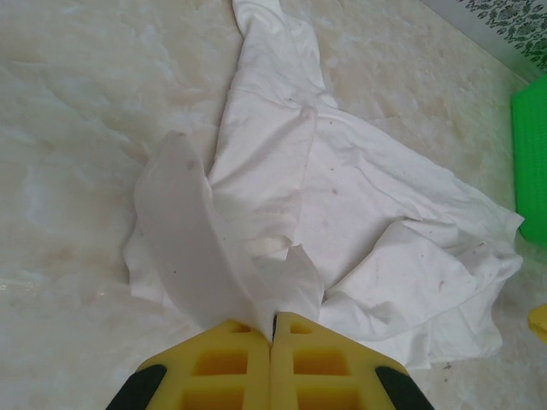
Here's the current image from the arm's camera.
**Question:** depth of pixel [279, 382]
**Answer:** Roughly 5.9 centimetres

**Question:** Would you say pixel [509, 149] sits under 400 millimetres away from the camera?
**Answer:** No

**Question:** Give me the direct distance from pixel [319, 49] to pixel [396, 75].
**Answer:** Roughly 14.0 centimetres

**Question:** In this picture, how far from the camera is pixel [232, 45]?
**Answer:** Roughly 35.3 centimetres

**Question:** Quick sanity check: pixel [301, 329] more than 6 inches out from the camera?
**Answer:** No

